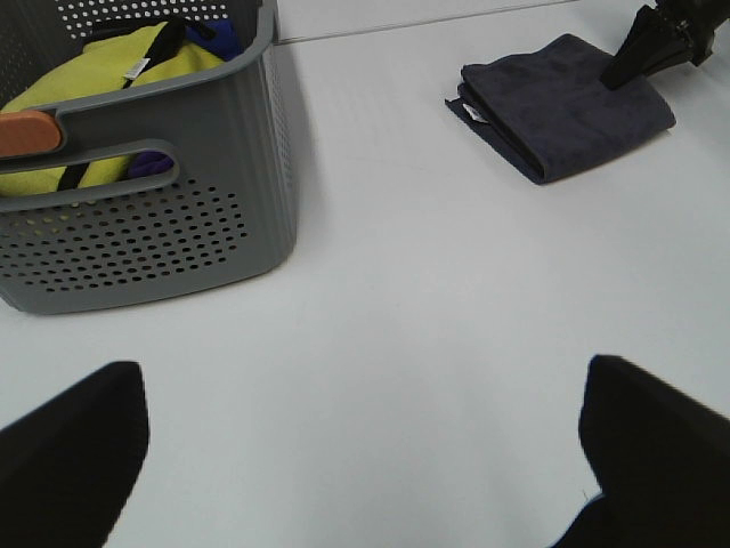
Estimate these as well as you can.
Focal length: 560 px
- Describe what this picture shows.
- A grey basket with holes in its sides holds yellow, black and blue fabric on a white surface, while a black gripper tip touches a folded dark cloth at the upper right.
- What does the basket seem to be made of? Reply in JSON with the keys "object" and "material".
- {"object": "basket", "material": "plastic"}
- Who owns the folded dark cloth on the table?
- I can't tell from the photo who owns the folded dark cloth.
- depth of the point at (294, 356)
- 39 cm.
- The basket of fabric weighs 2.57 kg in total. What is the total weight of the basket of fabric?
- The basket of fabric weighs 2.57 kg in total.
